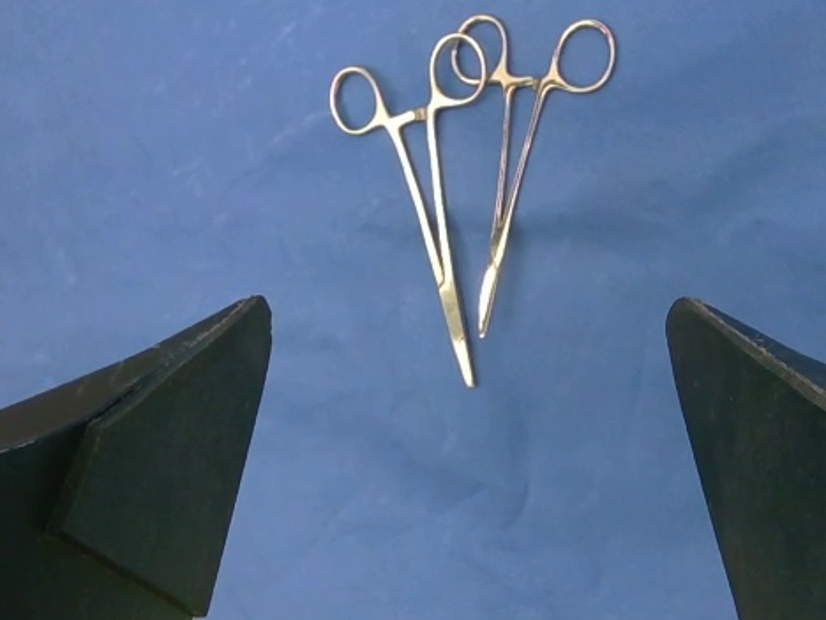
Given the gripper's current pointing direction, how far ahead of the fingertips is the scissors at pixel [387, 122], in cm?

14

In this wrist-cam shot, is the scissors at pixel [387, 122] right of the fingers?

No.

